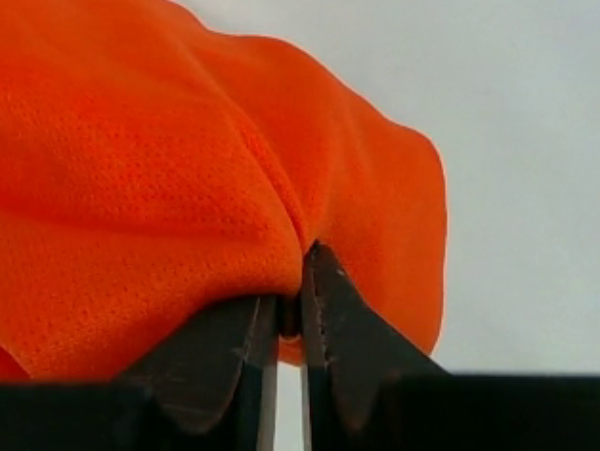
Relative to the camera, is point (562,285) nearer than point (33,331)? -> no
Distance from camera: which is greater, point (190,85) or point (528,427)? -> The more distant is point (190,85).
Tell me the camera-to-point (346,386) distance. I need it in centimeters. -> Depth: 7.8 cm.
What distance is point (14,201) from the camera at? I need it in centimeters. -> Depth: 13.6 cm.
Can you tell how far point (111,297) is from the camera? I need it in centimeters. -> Close to 11.6 cm.
